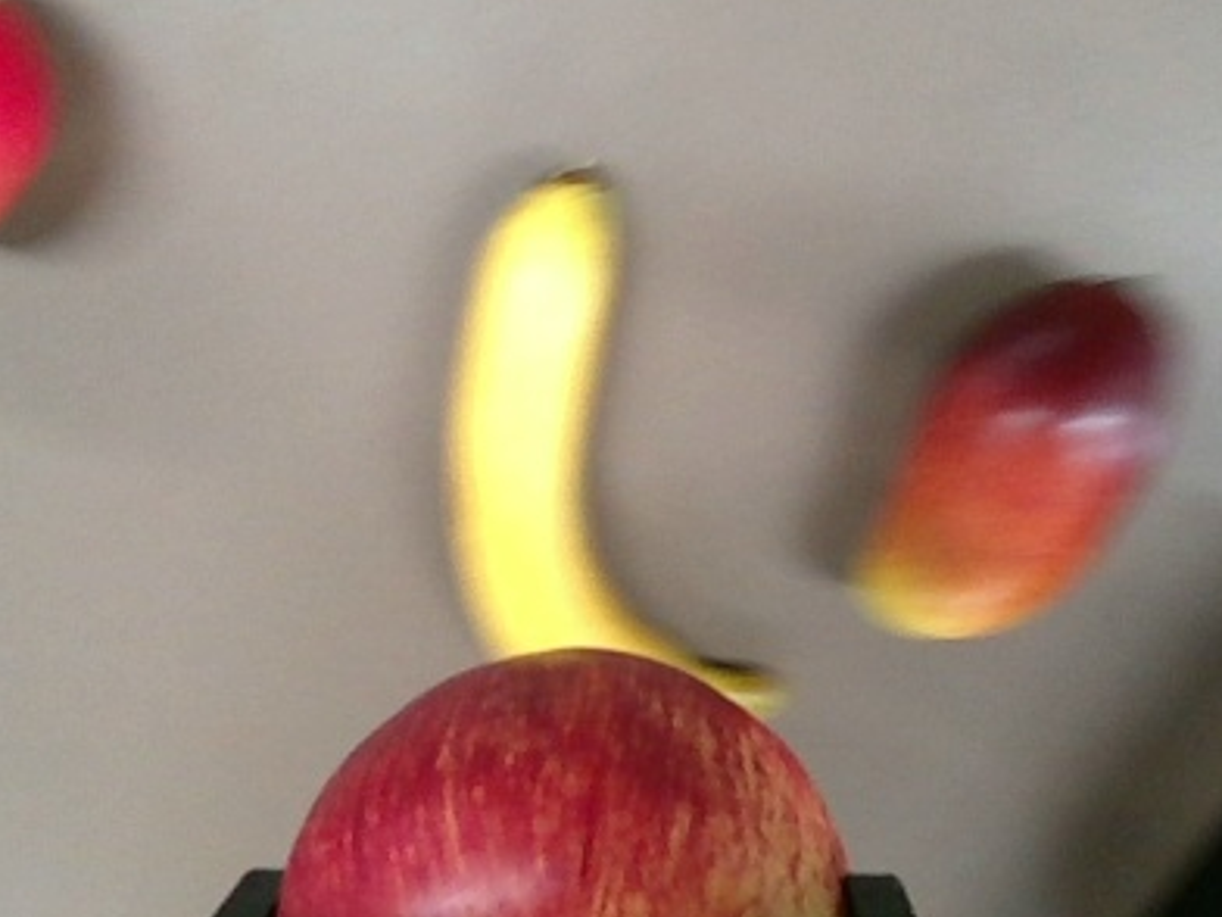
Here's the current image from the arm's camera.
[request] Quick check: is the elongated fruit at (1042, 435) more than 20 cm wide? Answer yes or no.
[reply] no
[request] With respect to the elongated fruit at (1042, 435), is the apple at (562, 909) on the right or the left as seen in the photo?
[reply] left
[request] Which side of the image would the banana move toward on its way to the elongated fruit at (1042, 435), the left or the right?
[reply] right
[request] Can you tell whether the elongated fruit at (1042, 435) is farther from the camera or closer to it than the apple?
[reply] farther
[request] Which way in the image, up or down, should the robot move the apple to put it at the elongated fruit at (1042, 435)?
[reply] up
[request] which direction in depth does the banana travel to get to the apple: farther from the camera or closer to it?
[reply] closer
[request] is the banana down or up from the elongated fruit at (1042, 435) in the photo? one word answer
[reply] down
